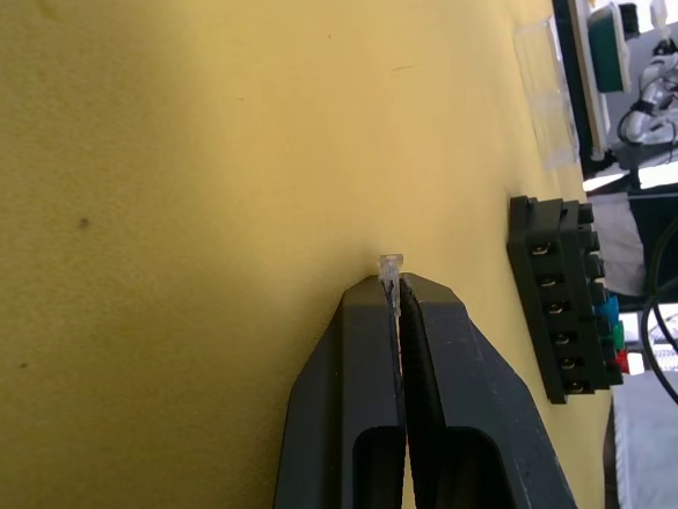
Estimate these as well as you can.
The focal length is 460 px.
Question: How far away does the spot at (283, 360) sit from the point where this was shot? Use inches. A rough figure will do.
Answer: Approximately 3 inches

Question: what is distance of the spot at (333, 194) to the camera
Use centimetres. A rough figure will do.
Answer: Approximately 10 centimetres

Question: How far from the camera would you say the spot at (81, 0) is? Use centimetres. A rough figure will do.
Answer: Approximately 6 centimetres

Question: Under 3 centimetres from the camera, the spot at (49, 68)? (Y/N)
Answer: N

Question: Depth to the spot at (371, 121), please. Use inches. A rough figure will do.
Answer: Approximately 5 inches

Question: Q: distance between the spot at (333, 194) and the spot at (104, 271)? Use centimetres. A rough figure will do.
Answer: Approximately 5 centimetres

